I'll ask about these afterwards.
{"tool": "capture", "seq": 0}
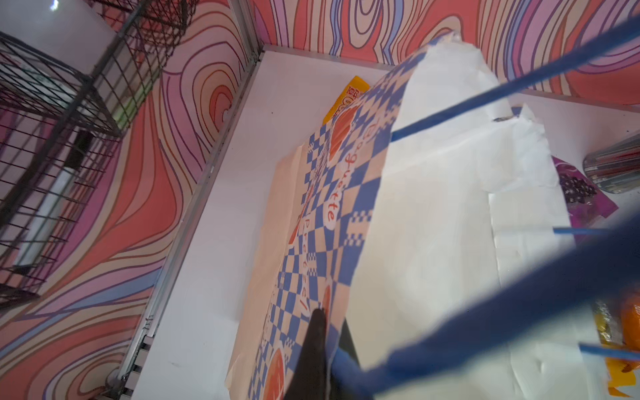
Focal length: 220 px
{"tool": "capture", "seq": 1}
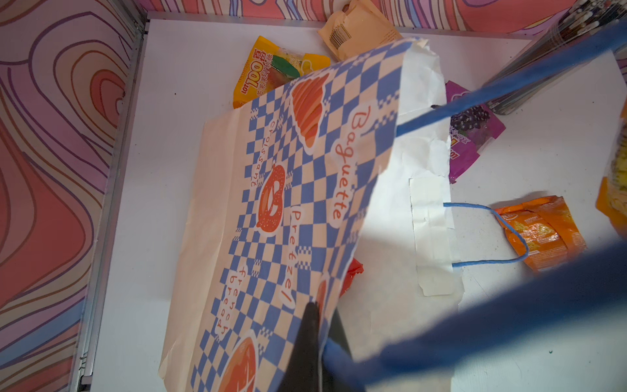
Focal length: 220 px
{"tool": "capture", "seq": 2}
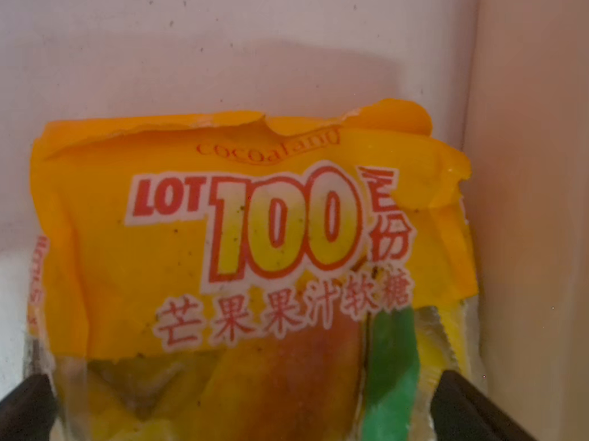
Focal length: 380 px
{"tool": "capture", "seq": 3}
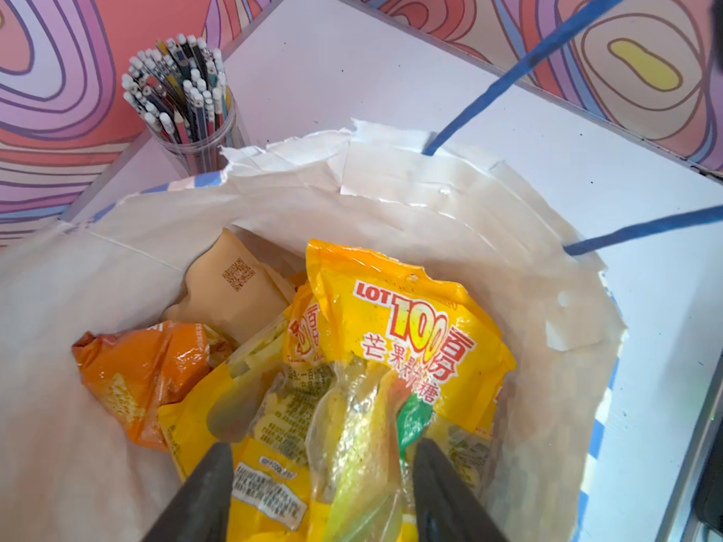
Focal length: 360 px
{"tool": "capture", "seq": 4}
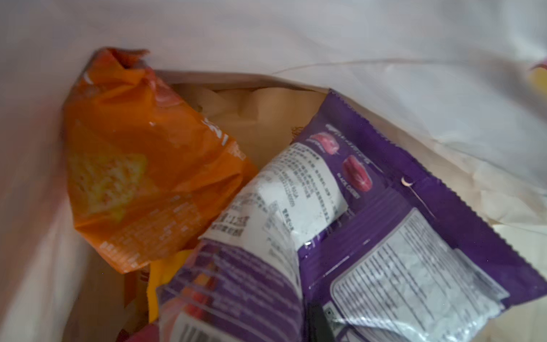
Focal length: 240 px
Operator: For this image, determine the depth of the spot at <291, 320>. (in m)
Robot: 0.073 metres
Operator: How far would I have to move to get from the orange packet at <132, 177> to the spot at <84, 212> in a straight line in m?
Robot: 0.026 metres
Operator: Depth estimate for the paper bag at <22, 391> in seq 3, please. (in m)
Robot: 0.175 metres
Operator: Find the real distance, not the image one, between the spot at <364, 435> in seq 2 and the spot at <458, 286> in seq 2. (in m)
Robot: 0.048 metres
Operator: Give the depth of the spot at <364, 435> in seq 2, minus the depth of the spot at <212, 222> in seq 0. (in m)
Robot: -0.314 metres
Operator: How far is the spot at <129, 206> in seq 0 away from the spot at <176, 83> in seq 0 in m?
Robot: 0.211 metres
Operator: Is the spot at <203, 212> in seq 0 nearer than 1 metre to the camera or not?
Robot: yes
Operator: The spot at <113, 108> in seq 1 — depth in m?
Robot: 0.438 metres
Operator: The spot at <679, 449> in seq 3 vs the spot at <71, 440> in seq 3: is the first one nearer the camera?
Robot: no
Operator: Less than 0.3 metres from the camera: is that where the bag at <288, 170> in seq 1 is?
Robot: yes
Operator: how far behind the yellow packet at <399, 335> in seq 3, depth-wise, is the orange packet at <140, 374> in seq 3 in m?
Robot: 0.052 metres
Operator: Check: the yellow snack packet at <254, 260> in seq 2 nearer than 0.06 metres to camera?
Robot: no
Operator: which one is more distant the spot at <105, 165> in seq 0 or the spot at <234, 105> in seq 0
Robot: the spot at <234, 105> in seq 0
